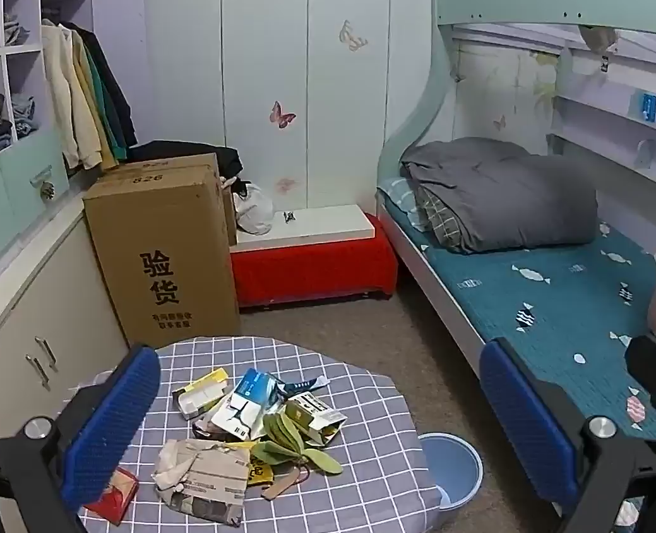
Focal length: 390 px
> What's the camera depth reading for the spot at pixel (267, 220)? Answer in m. No need to be exact. Format: JSON
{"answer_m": 1.8}
> How far into the scene is the spot at pixel (113, 119), counting from the camera? Answer in m. No need to be exact. Format: JSON
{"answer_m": 1.2}
> Is the spot at pixel (302, 449) less than 0.27 m out from the lens? Format: JSON
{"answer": false}
> The spot at pixel (554, 33) — depth? Answer in m. No need to be exact. Format: JSON
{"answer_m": 1.3}
> Report the depth value at the spot at pixel (221, 77). Answer in m. No need to be exact. Format: JSON
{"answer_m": 1.6}
> Work out how far the spot at pixel (377, 429) is from the camera's viewpoint. Answer in m. No need to be exact. Format: JSON
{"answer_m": 0.5}
